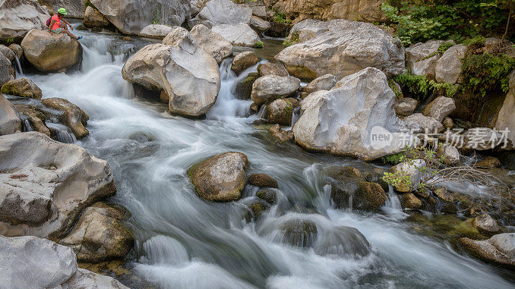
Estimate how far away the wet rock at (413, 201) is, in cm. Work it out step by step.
Endpoints: (401, 201), (422, 201)
Real size ≈ 33.9 cm
Apparent size = 422 - 401 = 21 px
Focal length ≈ 320 px
Depth = focal length × real size / apparent size = 320 × 33.9 / 21 = 516.6 cm
